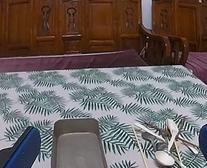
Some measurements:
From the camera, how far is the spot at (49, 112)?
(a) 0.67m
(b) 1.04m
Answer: (a) 0.67m
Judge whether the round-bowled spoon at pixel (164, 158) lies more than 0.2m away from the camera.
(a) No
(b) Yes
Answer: (b) Yes
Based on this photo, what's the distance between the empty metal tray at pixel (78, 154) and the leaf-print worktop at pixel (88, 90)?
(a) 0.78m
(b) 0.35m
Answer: (b) 0.35m
